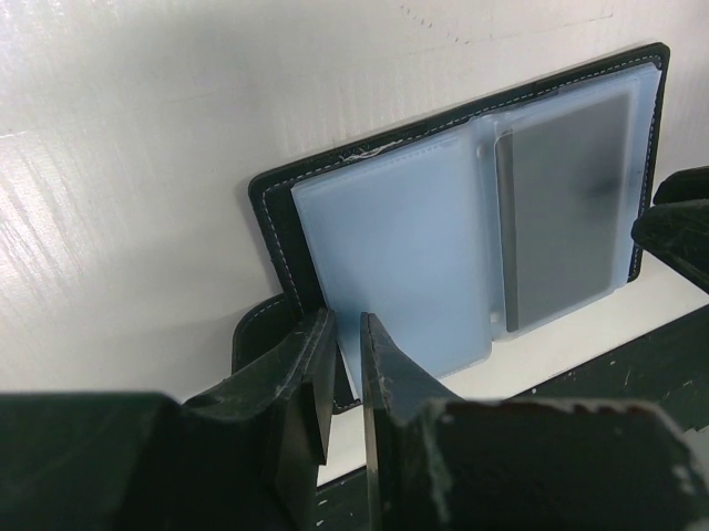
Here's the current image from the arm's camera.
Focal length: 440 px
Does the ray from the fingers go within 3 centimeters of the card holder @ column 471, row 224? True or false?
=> false
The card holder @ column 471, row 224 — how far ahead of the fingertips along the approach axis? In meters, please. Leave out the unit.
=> 0.027
